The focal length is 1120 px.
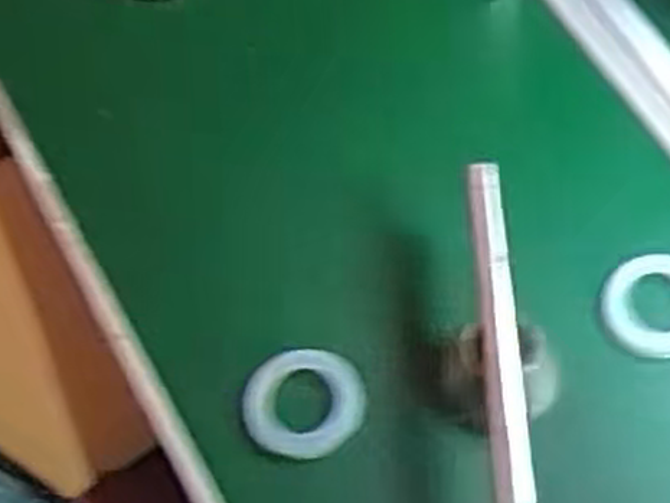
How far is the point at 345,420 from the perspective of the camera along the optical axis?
0.60 meters

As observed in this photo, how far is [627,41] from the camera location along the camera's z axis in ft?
2.26

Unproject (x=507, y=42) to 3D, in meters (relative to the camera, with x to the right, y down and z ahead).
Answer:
(0.111, -0.134, 0.712)

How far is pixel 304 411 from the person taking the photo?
60.6cm

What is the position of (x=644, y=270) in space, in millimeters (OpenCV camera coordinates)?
(174, 10, 614)

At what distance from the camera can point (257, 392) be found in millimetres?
611

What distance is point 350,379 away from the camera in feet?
2.00

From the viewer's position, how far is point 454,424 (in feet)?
1.97

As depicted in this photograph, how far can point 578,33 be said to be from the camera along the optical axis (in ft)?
2.31

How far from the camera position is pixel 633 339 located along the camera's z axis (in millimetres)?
604

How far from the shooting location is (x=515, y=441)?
1.731 feet

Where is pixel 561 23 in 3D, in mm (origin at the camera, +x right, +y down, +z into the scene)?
(145, -146, 709)
